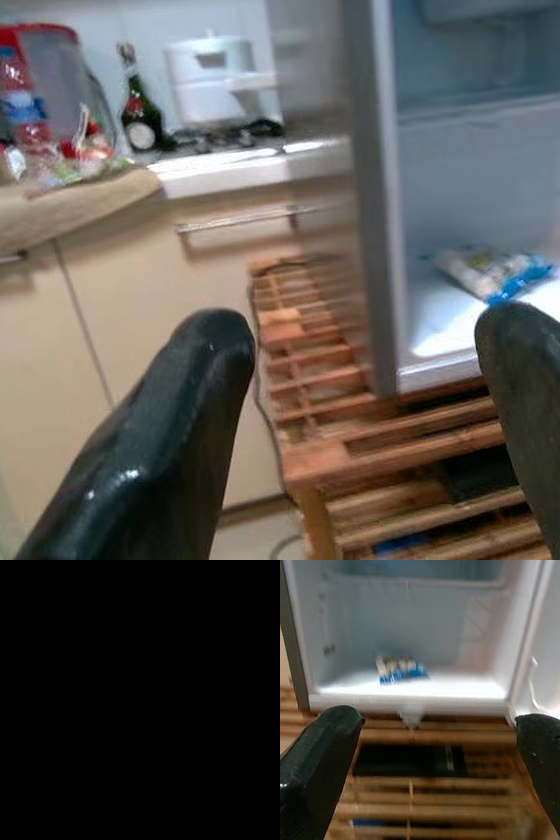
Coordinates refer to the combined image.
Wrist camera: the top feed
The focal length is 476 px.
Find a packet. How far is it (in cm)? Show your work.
Location: (494, 272)
Edge pixels: (436, 267), (540, 283)
Size in pixels = sqrt((540 - 436)**2 + (283 - 267)**2) = 105 px
Real size ~ 11.4 cm
Distance from the camera = focal length * real size / size in pixels = 476 * 11.4 / 105 = 51.7 cm
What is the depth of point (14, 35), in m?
0.805
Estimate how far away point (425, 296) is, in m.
0.524
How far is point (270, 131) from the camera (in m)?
0.918
